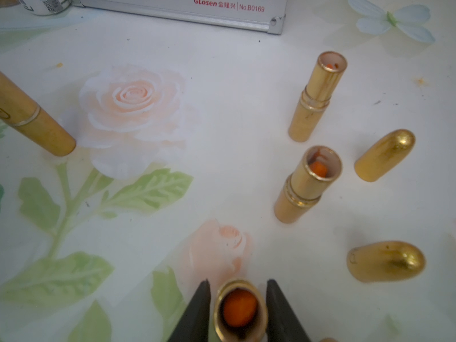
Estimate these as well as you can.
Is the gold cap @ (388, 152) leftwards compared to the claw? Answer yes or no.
no
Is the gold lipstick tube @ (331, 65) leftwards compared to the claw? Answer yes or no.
no
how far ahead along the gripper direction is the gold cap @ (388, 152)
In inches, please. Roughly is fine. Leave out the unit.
2
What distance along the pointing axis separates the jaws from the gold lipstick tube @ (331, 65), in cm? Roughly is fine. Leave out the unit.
6
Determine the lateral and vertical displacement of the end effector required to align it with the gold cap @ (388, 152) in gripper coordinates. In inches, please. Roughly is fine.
right by 4; up by 2
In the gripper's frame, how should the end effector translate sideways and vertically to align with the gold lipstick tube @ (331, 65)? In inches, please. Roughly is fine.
right by 2; up by 4
